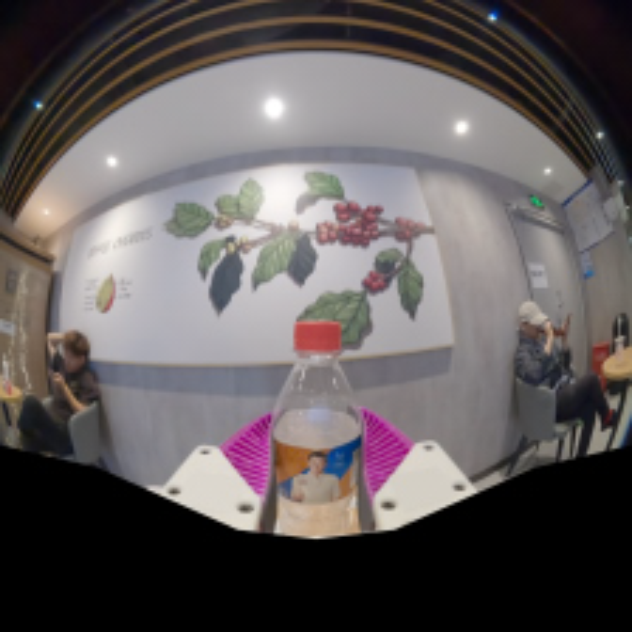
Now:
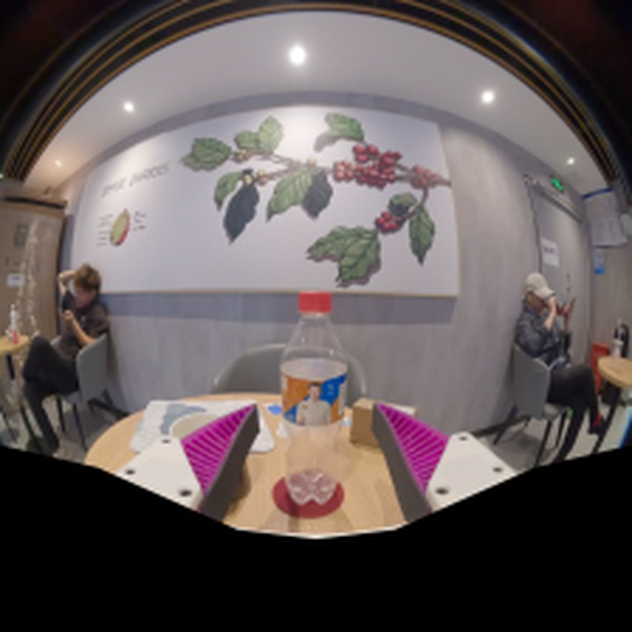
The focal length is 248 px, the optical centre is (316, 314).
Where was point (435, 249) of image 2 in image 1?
[426, 301]
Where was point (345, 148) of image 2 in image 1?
[326, 207]
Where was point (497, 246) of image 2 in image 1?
[487, 285]
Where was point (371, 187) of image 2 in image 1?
[355, 247]
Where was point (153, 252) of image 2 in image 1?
[140, 322]
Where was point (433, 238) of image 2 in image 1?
[422, 290]
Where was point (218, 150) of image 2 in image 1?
[200, 216]
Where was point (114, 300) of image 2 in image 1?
[103, 369]
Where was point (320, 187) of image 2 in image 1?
[304, 252]
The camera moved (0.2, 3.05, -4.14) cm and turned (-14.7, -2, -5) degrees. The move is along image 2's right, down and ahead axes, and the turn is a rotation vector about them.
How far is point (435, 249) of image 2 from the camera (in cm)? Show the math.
In image 1: (426, 301)
Lens distortion: too large to triangulate
Estimated depth ≈ 126.4 cm
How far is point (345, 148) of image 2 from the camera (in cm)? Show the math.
In image 1: (326, 207)
Lens distortion: too large to triangulate
Estimated depth ≈ 121.3 cm
